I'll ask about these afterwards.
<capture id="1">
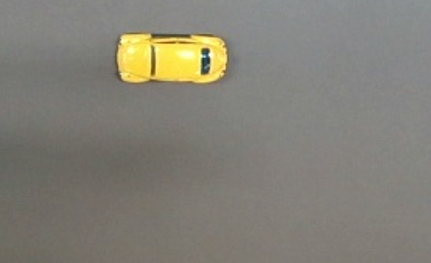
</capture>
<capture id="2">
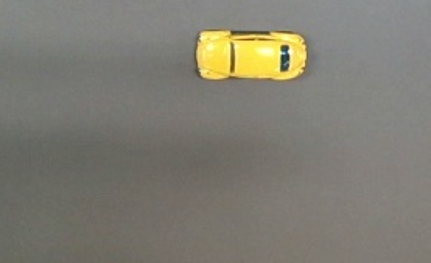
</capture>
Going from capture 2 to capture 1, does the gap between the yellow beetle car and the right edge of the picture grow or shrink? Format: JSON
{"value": "grow"}

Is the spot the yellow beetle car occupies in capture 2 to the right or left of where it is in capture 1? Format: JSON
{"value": "right"}

